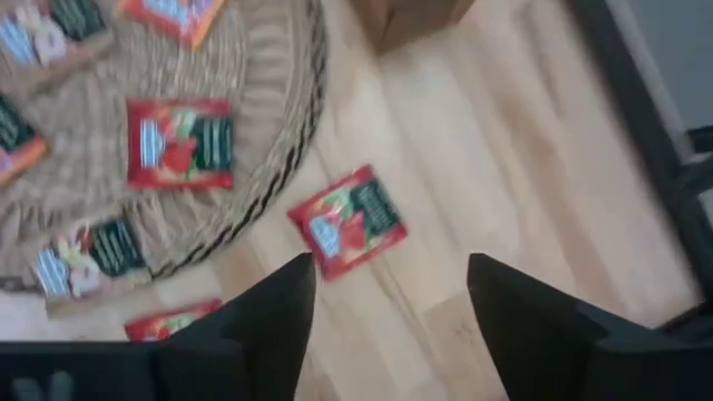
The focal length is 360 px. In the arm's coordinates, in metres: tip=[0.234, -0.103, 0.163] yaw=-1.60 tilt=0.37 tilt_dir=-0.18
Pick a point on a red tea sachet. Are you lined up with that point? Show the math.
Red tea sachet: at (348, 222)
Going straight down, the gripper lands at: (359, 227)
Error right in the image ≈ -0.008 m
Error up in the image ≈ 0.004 m
Image right, in the arm's axes = (cos(yaw), sin(yaw)) = (cos(-1.60), sin(-1.60)) = (-0.029, -1.000)
Image up, in the arm's axes = (-sin(yaw), cos(yaw)) = (1.000, -0.029)
Move = error right * image right + error up * image up = -0.008 * (-0.029, -1.000) + 0.004 * (1.000, -0.029) = (0.004, 0.008) m
Target = tip + move = (0.234, -0.103) + (0.004, 0.008) = (0.238, -0.095) m
Distance to move = sqrt(0.004^2 + 0.008^2) = 0.009 m
Lined up (within 0.02 m)? 0.009 < 0.02, so yes
